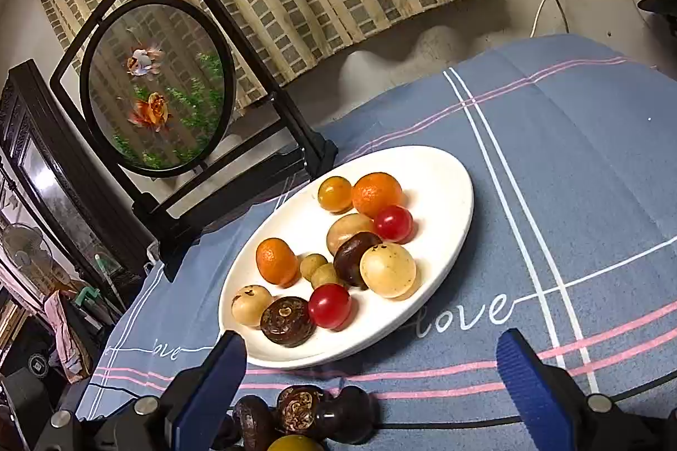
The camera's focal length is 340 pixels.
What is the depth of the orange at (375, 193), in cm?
29.9
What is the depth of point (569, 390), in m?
0.074
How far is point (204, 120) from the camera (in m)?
0.445
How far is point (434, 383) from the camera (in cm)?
18.1
